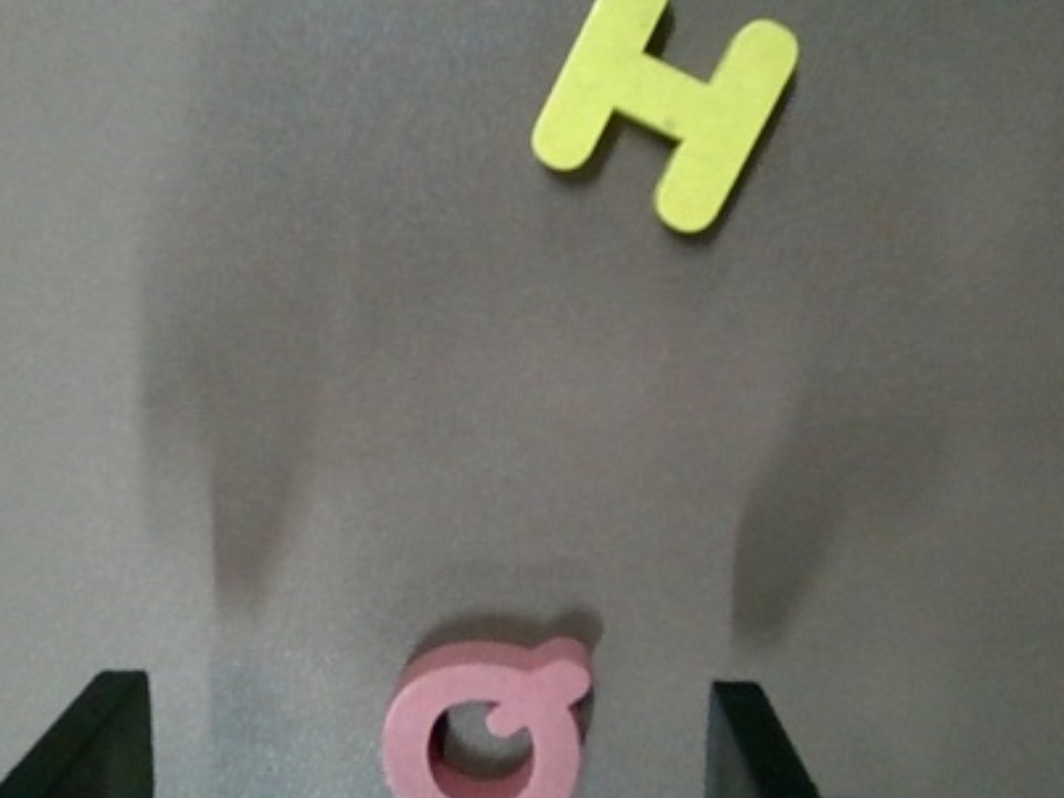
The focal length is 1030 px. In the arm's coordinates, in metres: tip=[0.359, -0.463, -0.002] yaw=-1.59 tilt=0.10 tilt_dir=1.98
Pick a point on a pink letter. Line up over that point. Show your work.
Pink letter: pixel (492, 743)
Spot straight below the gripper: (430, 734)
Offset right in the image ≈ 0.009 m
Offset up in the image ≈ -0.006 m
Image right, in the arm's axes = (cos(yaw), sin(yaw)) = (cos(-1.59), sin(-1.59)) = (-0.019, -1.000)
Image up, in the arm's axes = (-sin(yaw), cos(yaw)) = (1.000, -0.019)
Move = offset right · image right + offset up · image up = 0.009 · (-0.019, -1.000) + (-0.006) · (1.000, -0.019) = (-0.006, -0.009) m
Target = tip + move = (0.359, -0.463) + (-0.006, -0.009) = (0.353, -0.472) m
Length of the move = √((-0.006)² + (-0.009)²) = 0.011 m
Lined up before the move (within 0.02 m)? 0.011 < 0.02, so yes
